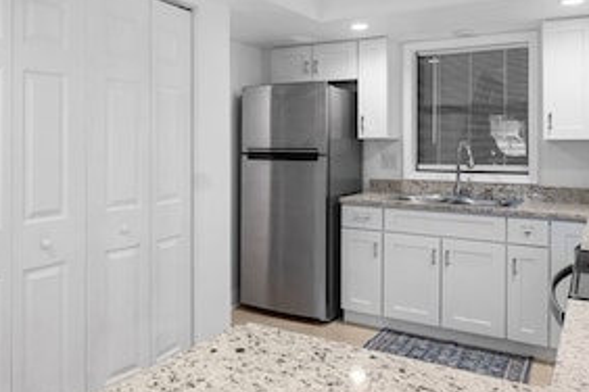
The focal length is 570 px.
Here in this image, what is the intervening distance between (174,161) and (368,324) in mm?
2024

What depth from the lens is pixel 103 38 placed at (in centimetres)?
246

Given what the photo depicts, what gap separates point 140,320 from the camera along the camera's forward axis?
9.18 feet

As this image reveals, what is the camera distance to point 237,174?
4502mm

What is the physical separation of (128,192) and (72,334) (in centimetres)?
68

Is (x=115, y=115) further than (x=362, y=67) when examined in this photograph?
No

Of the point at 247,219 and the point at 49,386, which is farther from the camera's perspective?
the point at 247,219

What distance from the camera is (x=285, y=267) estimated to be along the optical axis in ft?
13.8

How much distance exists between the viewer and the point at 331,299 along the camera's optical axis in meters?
4.21

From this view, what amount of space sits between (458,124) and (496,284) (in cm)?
125

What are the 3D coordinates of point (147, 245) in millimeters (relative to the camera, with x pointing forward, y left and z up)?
(2810, 746, -238)

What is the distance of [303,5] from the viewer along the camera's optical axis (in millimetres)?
3476

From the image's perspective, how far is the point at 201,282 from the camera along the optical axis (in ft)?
10.4

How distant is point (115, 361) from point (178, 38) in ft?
5.38

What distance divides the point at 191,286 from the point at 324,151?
1448 millimetres

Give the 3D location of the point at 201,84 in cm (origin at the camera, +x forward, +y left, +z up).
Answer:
(306, 52, 62)

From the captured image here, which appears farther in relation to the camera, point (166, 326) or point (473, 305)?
point (473, 305)

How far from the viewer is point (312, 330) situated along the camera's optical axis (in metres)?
4.08

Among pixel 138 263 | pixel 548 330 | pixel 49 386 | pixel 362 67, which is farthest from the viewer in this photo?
pixel 362 67

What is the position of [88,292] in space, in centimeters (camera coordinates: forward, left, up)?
(250, 93, -43)

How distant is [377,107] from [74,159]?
98.3 inches

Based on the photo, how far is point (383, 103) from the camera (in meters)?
4.25

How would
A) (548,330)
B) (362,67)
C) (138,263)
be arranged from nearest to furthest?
(138,263), (548,330), (362,67)
